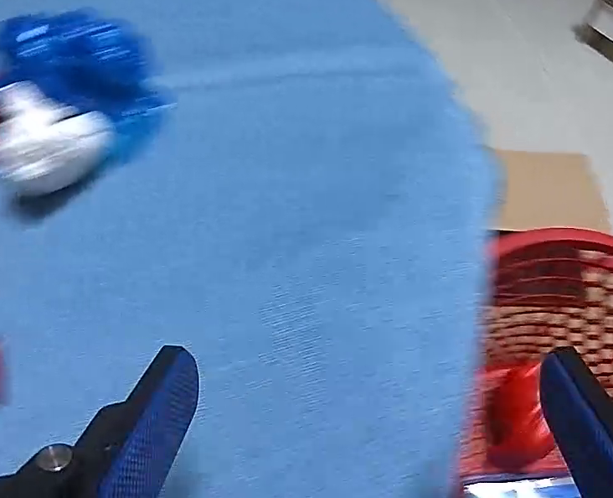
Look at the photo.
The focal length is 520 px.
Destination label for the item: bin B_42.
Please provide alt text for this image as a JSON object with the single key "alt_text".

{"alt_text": "Slightly blurred view from a gripper over a blue cloth-covered table, with crumpled blue and white items on it and a red basket to the right."}

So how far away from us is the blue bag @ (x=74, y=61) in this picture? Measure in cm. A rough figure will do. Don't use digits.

Twenty-four centimetres.

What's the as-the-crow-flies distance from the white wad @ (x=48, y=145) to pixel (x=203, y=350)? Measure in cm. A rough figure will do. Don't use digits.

Twelve centimetres.

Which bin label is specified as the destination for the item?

B_42

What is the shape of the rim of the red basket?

Rounded and curved

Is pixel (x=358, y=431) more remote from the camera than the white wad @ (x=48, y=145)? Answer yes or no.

No.

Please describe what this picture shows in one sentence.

A gripper is positioned above a surface covered in blue cloth, with shiny blue and white items at the upper left and a red plastic basket beside the surface at the lower right.

